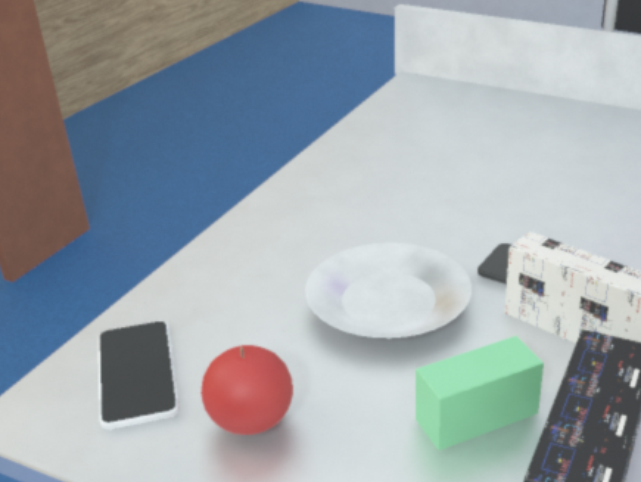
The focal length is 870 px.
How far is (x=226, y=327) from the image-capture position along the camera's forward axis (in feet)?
3.093

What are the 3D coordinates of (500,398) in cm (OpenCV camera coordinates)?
(16.1, 14.1, 76.4)

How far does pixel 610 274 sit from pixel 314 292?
0.317m

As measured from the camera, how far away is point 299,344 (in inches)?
35.86

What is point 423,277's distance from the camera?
0.991m

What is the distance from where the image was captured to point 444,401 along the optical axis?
2.417 feet

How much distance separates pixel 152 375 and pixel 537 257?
401 millimetres

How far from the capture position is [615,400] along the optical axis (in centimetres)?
70.5

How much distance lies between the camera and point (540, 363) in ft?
2.506

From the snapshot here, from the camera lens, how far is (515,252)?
886 millimetres

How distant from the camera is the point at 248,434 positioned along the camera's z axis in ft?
2.560

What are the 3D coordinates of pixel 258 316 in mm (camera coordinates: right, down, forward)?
(-67, 82, 957)

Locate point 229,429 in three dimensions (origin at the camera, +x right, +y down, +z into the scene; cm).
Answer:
(-8.1, 16.8, 77.5)

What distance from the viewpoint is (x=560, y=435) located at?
675 mm
